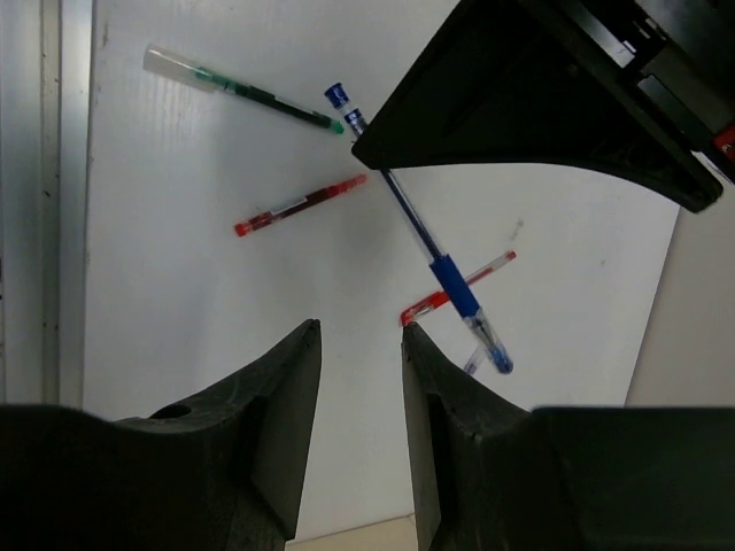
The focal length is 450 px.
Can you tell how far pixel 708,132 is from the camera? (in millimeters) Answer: 125 mm
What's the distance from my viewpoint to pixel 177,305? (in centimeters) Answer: 32.6 cm
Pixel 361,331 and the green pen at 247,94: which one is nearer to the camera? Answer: the green pen at 247,94
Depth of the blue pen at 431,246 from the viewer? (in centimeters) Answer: 19.6 cm
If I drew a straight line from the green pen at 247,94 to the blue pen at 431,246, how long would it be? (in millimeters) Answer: 197 mm
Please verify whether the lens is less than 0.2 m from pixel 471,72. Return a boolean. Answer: true
